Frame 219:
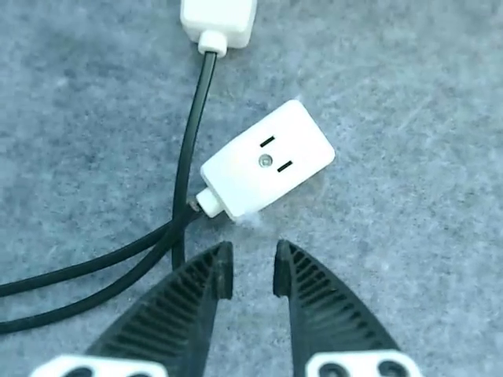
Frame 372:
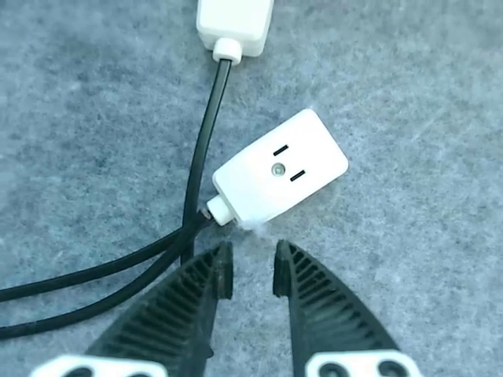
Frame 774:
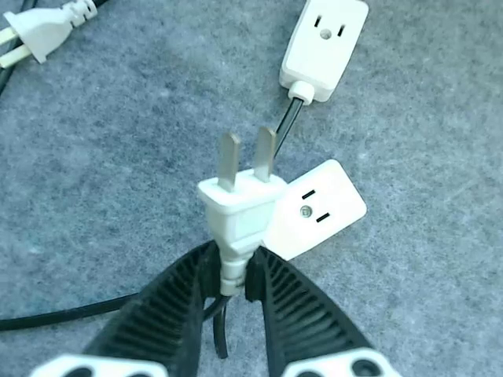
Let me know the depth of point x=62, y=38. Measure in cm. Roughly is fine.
17cm
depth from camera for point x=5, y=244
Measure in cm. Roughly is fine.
16cm
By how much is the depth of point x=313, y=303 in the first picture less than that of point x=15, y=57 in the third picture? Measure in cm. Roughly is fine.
7cm
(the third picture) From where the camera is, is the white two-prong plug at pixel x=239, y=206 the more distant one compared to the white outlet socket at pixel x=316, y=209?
no
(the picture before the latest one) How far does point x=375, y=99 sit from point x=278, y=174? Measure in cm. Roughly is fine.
6cm
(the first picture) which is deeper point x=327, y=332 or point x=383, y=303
point x=383, y=303
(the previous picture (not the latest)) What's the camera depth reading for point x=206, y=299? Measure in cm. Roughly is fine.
10cm
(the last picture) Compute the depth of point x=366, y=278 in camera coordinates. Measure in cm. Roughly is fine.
17cm
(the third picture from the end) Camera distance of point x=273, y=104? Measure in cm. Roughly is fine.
16cm
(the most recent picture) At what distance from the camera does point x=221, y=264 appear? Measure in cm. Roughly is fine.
12cm
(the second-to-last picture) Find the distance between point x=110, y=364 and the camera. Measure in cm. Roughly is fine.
8cm
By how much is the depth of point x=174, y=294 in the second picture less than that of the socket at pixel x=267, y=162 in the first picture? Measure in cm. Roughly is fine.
4cm
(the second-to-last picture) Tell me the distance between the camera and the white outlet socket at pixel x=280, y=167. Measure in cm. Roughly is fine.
14cm
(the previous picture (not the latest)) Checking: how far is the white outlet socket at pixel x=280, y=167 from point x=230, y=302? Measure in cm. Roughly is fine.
6cm
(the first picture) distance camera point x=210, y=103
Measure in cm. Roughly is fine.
16cm
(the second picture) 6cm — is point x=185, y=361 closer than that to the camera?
no
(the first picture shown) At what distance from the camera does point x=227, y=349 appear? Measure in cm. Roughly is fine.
15cm
